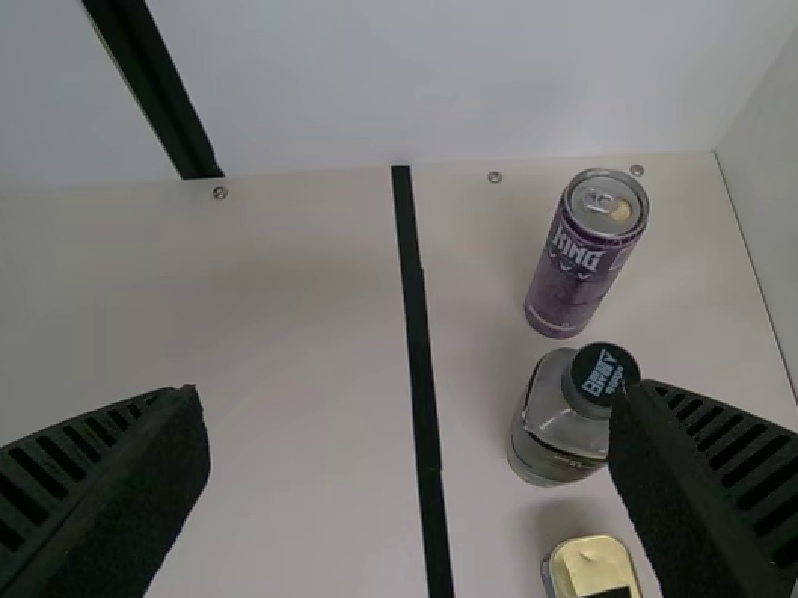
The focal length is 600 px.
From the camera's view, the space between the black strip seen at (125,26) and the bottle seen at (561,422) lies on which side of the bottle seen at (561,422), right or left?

left

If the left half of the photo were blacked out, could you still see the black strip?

no

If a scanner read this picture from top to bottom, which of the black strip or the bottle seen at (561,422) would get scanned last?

the bottle

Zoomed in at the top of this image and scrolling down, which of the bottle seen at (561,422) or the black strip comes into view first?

the black strip

